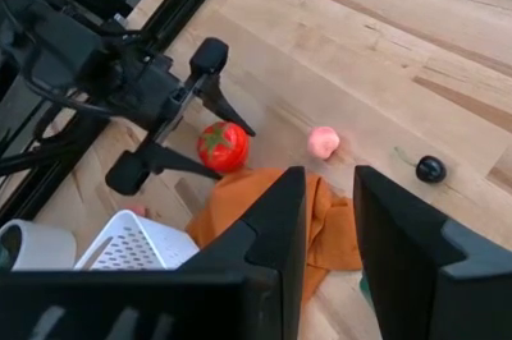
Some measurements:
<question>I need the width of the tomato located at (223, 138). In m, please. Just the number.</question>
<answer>0.053</answer>
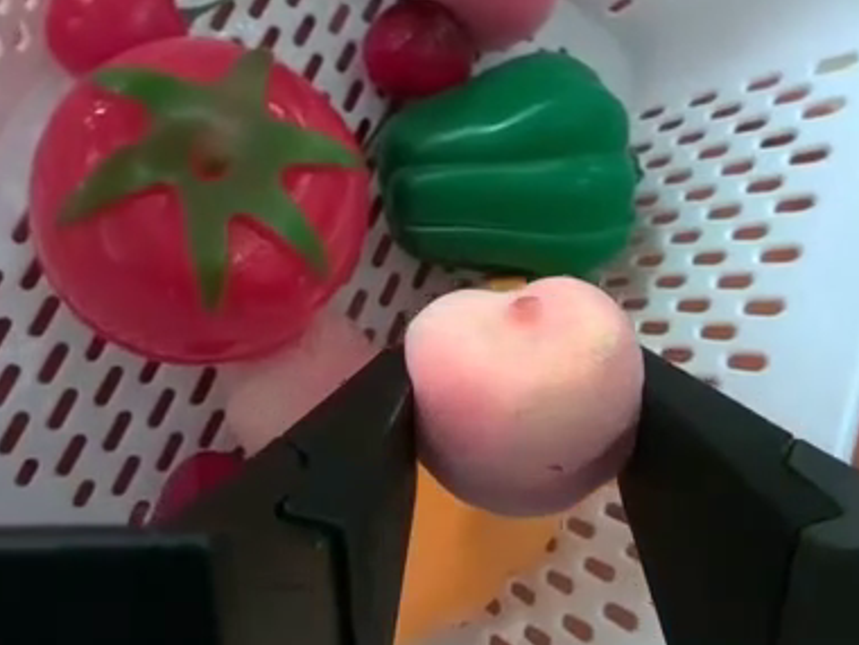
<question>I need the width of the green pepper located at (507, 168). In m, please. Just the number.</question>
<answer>0.054</answer>
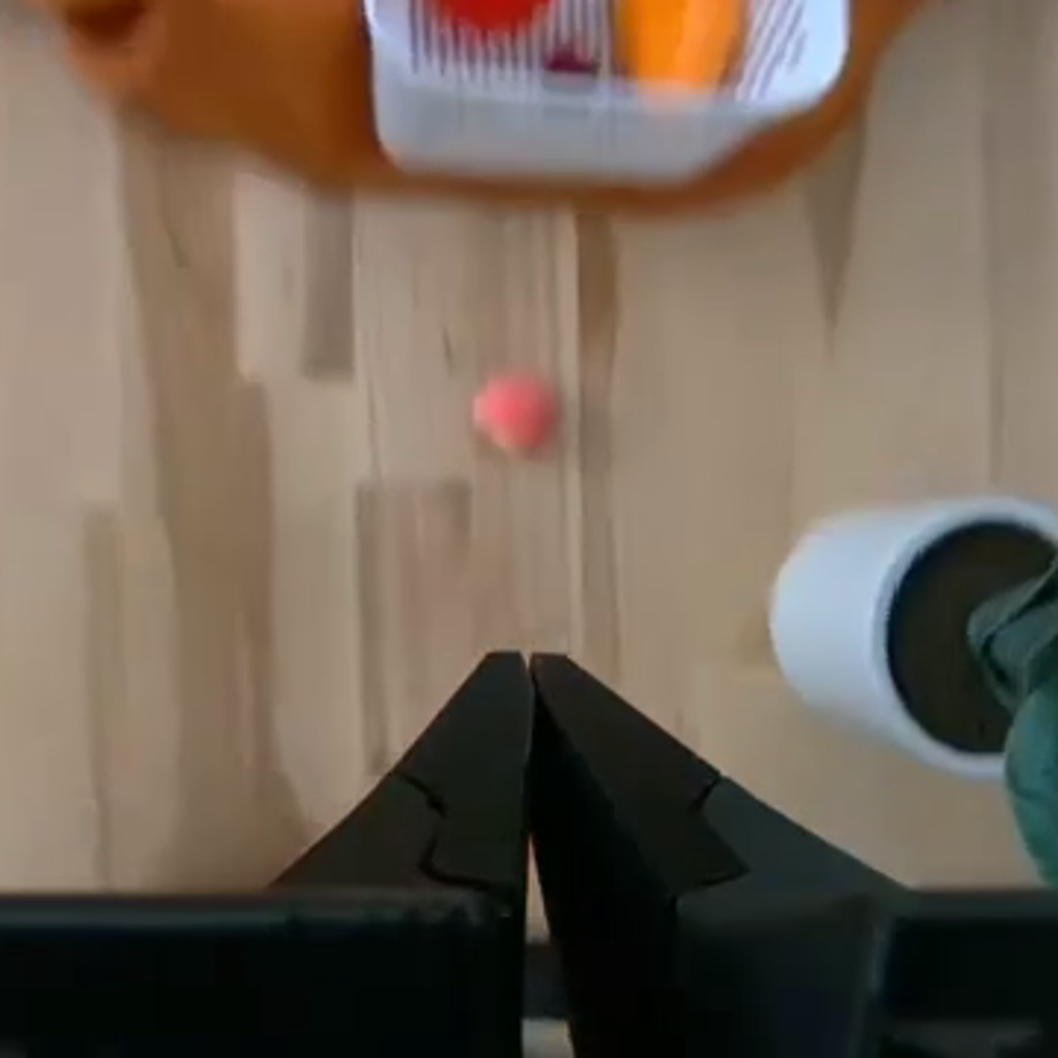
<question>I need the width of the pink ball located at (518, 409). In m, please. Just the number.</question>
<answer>0.030</answer>
